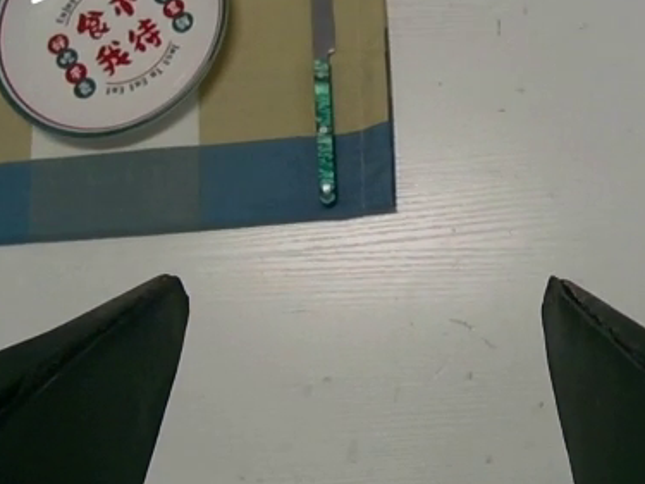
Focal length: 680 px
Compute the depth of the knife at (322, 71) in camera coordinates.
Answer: ~51.9 centimeters
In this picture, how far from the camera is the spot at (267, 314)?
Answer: ~49.6 centimeters
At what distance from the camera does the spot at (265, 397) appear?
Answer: ~48.5 centimeters
